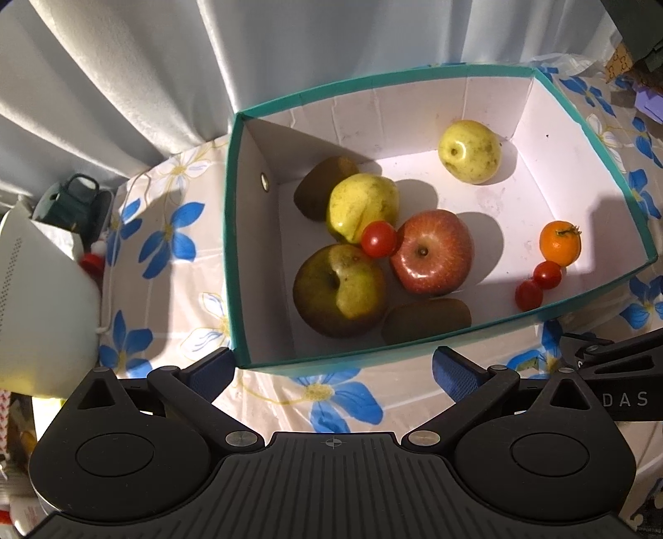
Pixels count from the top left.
**How far is the dark green mug @ (70, 199) from where the picture was taken?
A: 535 mm
B: 333 mm
C: 207 mm
D: 861 mm**
B

**Report the depth value at the red apple @ (431, 251).
A: 215 mm
B: 130 mm**
A

**What's the length of the vector from the mandarin @ (560, 243) to the dark green mug @ (70, 199)?
A: 323 mm
B: 607 mm**
B

**Camera distance of the mandarin @ (560, 243)?
A: 213 mm
B: 131 mm**
A

**Along the viewing direction, how far away is the green-brown apple @ (338, 290)?
A: 425 mm
B: 211 mm**
B

